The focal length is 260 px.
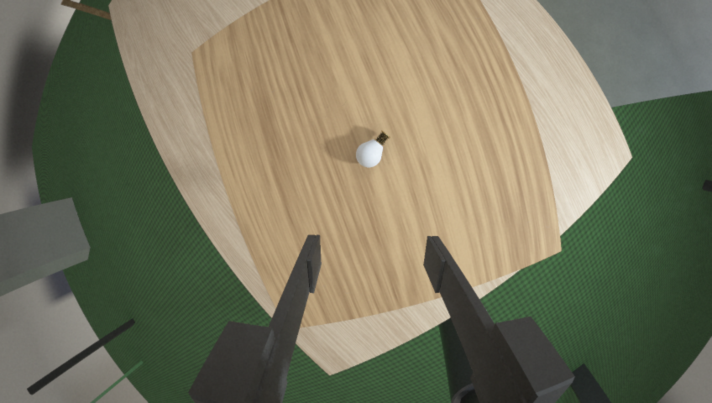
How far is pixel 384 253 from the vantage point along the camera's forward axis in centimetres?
27.7

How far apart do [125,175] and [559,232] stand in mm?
2055

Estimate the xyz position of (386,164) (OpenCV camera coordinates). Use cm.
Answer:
(3.1, -3.8, 26.1)

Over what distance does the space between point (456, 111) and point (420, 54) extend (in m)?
0.072

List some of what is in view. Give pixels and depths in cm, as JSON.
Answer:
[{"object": "bulb", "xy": [371, 150], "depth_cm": 23.8}]

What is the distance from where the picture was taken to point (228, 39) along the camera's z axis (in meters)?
0.265

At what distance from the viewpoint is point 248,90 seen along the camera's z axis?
0.272m

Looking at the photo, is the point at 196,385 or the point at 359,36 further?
the point at 359,36

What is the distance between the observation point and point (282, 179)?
0.283 m

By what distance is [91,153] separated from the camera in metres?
1.306

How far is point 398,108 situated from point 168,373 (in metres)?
2.810

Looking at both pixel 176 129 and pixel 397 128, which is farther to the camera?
pixel 176 129

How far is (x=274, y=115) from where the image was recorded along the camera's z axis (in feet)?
0.892

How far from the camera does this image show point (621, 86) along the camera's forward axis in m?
0.284

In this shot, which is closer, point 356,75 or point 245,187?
point 356,75

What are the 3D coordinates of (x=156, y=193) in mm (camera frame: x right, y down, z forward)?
(-1163, -47, 1185)

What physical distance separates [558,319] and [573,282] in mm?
213

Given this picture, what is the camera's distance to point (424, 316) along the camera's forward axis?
283mm
